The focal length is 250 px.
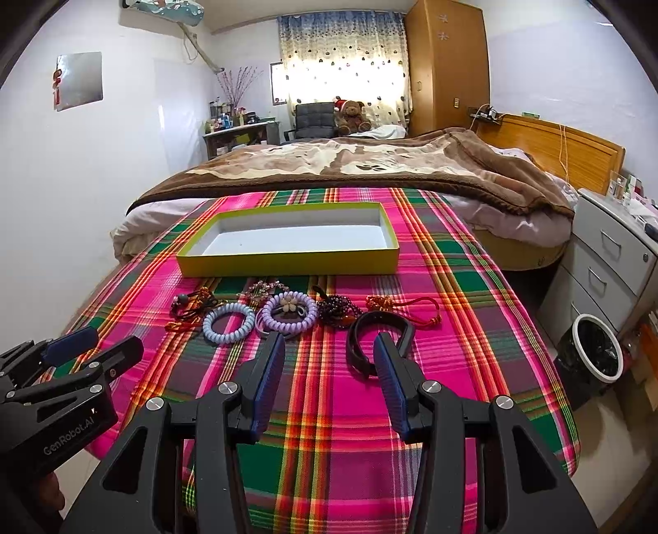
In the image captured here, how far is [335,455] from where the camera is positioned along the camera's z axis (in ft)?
0.43

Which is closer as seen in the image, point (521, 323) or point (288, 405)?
point (288, 405)

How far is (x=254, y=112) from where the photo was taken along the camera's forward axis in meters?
2.30

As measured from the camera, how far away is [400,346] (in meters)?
0.19

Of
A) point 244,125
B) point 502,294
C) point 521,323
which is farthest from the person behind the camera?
point 244,125

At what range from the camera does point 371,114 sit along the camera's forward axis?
2310 millimetres

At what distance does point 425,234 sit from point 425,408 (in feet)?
1.09

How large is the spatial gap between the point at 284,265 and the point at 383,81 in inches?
110.92

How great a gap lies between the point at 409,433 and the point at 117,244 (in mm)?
1049

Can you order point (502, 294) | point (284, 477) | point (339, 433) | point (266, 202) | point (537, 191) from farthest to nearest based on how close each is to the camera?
point (537, 191) → point (266, 202) → point (502, 294) → point (339, 433) → point (284, 477)

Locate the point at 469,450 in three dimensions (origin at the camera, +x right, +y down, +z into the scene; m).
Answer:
(0.095, 0.116, 0.118)

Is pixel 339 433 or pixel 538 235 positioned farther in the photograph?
pixel 538 235

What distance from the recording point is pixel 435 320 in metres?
0.22

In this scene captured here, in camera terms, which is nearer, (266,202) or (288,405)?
(288,405)

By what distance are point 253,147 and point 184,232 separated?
1574 millimetres

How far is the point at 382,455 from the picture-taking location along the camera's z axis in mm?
129

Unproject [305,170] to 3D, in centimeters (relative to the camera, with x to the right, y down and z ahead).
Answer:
(-9.0, -43.2, 97.4)

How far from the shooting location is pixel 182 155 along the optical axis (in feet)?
6.05

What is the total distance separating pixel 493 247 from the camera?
27.01 inches

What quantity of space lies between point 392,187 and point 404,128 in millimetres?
2218

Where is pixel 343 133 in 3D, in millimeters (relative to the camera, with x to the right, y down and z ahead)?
(163, -1463, 2303)

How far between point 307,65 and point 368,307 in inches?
115.74

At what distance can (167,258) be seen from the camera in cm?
35.3
